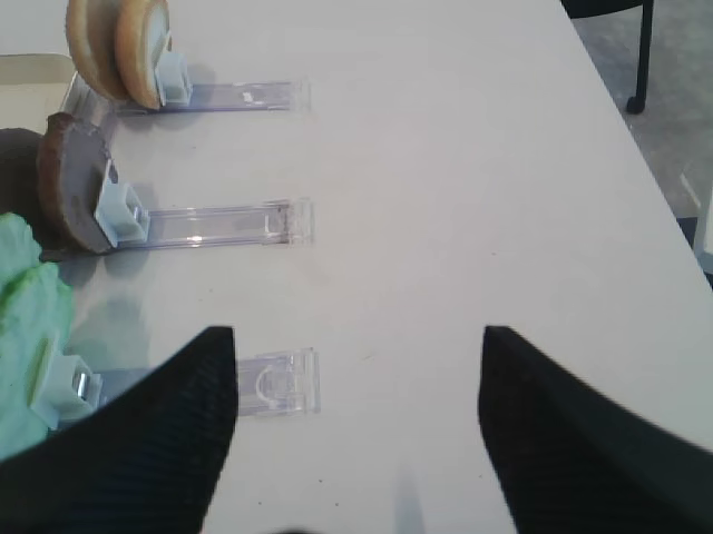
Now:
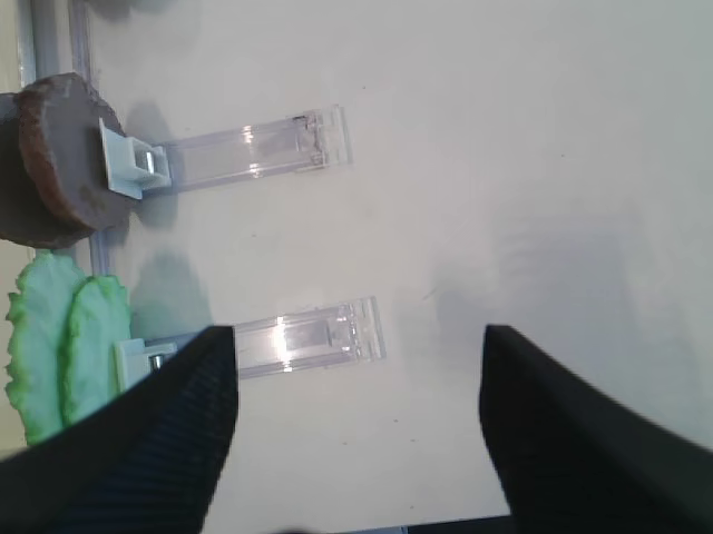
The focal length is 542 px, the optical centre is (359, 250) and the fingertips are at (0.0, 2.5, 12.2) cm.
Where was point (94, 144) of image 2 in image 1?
[95, 179]
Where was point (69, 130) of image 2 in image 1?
[81, 156]
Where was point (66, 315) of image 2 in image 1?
[18, 274]
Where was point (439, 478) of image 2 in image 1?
out of view
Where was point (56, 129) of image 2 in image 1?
[73, 146]
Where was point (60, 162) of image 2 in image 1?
[67, 166]
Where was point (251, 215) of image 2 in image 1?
[213, 274]
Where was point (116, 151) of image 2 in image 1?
[111, 193]
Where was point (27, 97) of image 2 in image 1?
[62, 114]
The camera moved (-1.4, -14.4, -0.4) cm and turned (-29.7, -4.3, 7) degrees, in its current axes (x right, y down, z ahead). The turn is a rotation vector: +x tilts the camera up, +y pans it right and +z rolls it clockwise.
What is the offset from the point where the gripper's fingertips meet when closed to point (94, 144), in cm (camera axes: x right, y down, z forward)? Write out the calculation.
Same point in image 1: (95, 179)
Lens distortion: small
Without the rotation = (95, 179) rotated by (29.7, 4.3, -7) degrees = (67, -109)
Disparity in y = -109 − 144 = -253 px
Pixels from centre = -109 − 250 = -359 px
Depth = (focal length × move down − pixels from centre × move ahead) ÷ disparity = (542 × (-14.4) − (-359) × (-0.4)) ÷ (-253) = (-7804.8 − 143.6) ÷ (-253) = -7948.4 ÷ (-253) = 31.4 cm
Right of the camera ≈ -15.2 cm
Down from the camera ≈ -6.1 cm
From the fingertips = (right, down, depth) − fingertips = (-15.2, -6.1, 31.4) − (0.0, 2.5, 12.2) = (-15.2, -8.6, 19.2) cm
Would closing now pinch that exact spot? no
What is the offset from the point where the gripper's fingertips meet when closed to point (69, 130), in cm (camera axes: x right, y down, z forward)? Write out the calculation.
Same point in image 1: (81, 156)
Lens distortion: small
Without the rotation = (81, 156) rotated by (29.7, 4.3, -7) degrees = (40, -139)
Disparity in y = -139 − 130 = -269 px
Pixels from centre = -139 − 250 = -389 px
Depth = (focal length × move down − pixels from centre × move ahead) ÷ disparity = (542 × (-14.4) − (-389) × (-0.4)) ÷ (-269) = (-7804.8 − 155.6) ÷ (-269) = -7960.4 ÷ (-269) = 29.6 cm
Right of the camera = (x − centre x) × depth ÷ focal length = (69 − 359) × 29.6 ÷ 542 = -15.8 cm
Down from the camera = (y − centre y) × depth ÷ focal length = (130 − 250) × 29.6 ÷ 542 = -6.6 cm
From the fingertips = (right, down, depth) − fingertips = (-15.8, -6.6, 29.6) − (0.0, 2.5, 12.2) = (-15.8, -9.1, 17.4) cm
Would closing now pinch that exact spot? no
